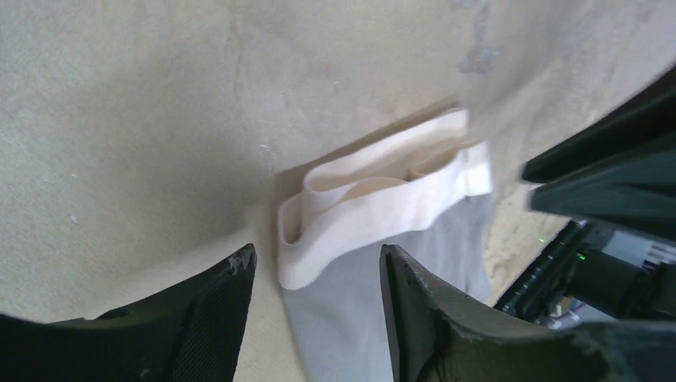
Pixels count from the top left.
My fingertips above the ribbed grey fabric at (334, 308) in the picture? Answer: yes
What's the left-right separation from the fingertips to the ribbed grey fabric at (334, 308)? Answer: 0.2 centimetres to the right
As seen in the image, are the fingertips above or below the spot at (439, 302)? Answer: above
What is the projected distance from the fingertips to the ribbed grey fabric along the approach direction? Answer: 1.0 centimetres
